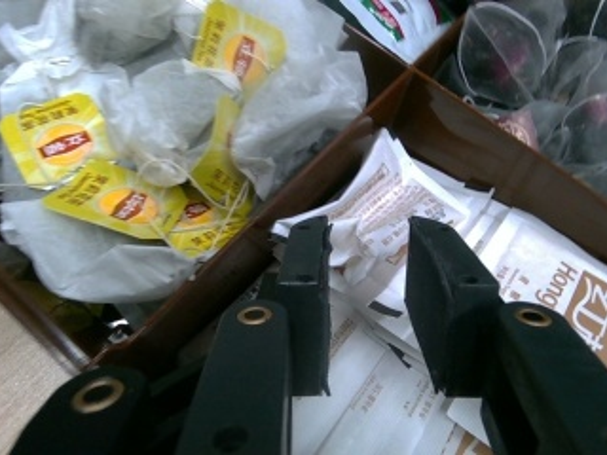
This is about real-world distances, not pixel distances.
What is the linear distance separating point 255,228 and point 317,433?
0.063 metres

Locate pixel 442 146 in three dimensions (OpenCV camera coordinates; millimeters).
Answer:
(51, -30, 148)

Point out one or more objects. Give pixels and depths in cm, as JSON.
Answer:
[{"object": "crumpled white sachet", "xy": [372, 203], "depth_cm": 11.6}]

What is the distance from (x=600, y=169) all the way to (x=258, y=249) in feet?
0.407

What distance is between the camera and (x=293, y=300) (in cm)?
7.5

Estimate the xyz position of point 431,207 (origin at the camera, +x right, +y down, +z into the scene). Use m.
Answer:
(0.038, -0.006, 0.121)

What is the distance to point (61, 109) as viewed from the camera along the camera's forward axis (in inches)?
5.45

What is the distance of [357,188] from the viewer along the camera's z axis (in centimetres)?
11.9

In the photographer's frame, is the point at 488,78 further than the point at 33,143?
Yes

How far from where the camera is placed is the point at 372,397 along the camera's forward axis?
12.4cm

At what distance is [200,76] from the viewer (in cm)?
13.9

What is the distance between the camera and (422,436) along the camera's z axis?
119 millimetres

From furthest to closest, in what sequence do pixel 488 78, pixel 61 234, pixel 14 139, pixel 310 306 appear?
pixel 488 78 > pixel 14 139 > pixel 61 234 > pixel 310 306

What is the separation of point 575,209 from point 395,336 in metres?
0.074

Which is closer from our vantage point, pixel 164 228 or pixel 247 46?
pixel 164 228

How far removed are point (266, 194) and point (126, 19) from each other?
0.072 meters

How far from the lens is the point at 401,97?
143 millimetres

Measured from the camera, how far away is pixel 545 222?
141 mm
